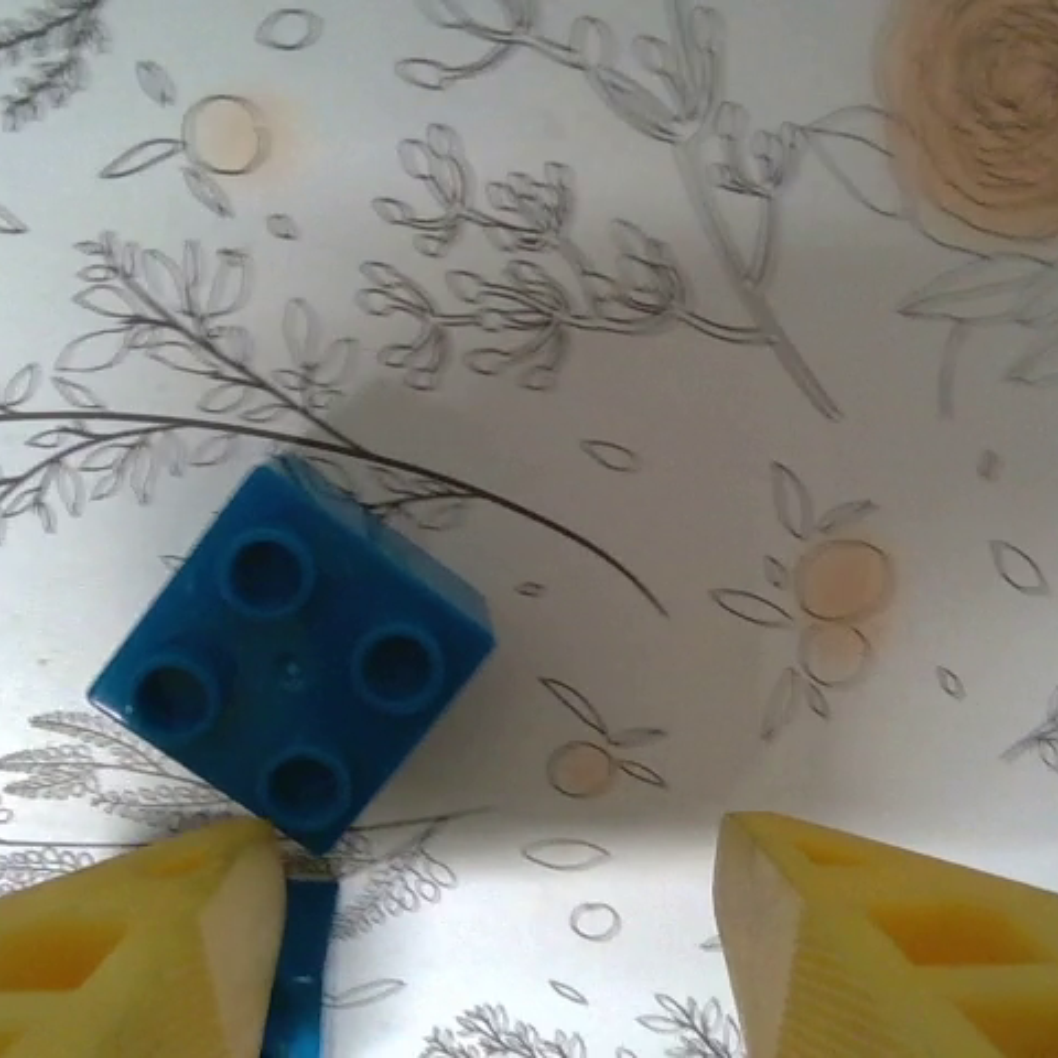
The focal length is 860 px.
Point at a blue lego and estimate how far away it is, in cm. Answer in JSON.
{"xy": [303, 649], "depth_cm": 8.6}
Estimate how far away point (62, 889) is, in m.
0.07
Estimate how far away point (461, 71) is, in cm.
9.9
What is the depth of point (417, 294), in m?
0.10
